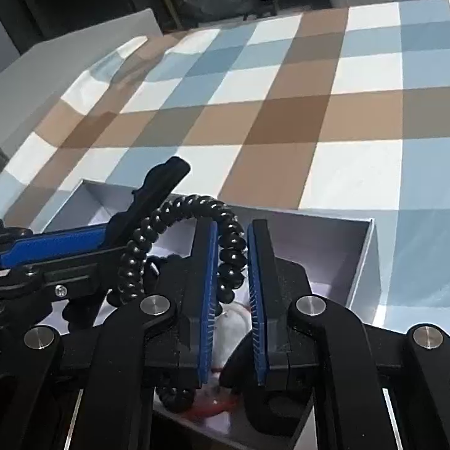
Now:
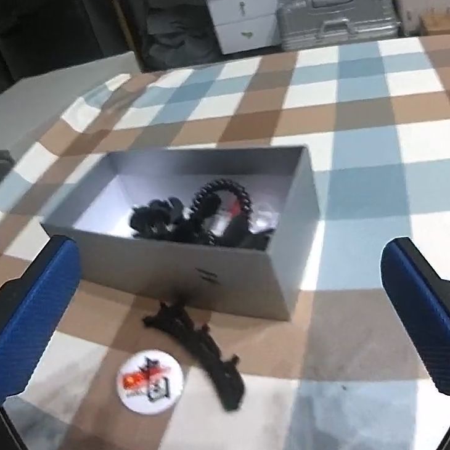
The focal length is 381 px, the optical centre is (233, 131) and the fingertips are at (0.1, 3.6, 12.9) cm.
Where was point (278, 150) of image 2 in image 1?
[335, 223]
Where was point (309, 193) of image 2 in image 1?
[372, 277]
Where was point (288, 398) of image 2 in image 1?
out of view
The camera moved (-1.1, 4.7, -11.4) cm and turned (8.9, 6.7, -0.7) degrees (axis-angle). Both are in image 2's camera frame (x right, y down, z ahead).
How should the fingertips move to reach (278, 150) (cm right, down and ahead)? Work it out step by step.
Same point in image 1: (335, 223)
Lens distortion: small
With the camera's turn undone = (335, 223) rotated by (-8.9, -6.7, 0.7) degrees = (291, 287)
Parallax in y = 287 - 150 = 137 px
Pixels from centre = 287 - 131 = 156 px
Depth = (focal length * move down - pixels from centre * move ahead) / parallax = (381 * 4.7 - 156 * (-11.4)) / 137 = (1790.7 - (-1778.4)) / 137 = 3569.1 / 137 = 26.1 cm
Right of the camera = (x - centre x) * depth / focal length = (278 - 233) * 26.1 / 381 = 3.1 cm
Down from the camera = (y - centre y) * depth / focal length = (150 - 131) * 26.1 / 381 = 1.3 cm
From the fingertips = (right, down, depth) - fingertips = (3.1, 1.3, 26.1) - (0.1, 3.6, 12.9) = (3.0, -2.3, 13.2) cm
Between the fingers? no
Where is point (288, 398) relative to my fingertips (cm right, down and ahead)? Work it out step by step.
Same point in image 1: out of view, so can't triangulate
Estimated depth: about 16.1 cm
Right of the camera: about 2.9 cm
Down from the camera: about 13.8 cm
From the fingertips = (right, down, depth) - fingertips = (2.9, 13.8, 16.1) - (0.1, 3.6, 12.9) = (2.8, 10.2, 3.2) cm
Between the fingers? no
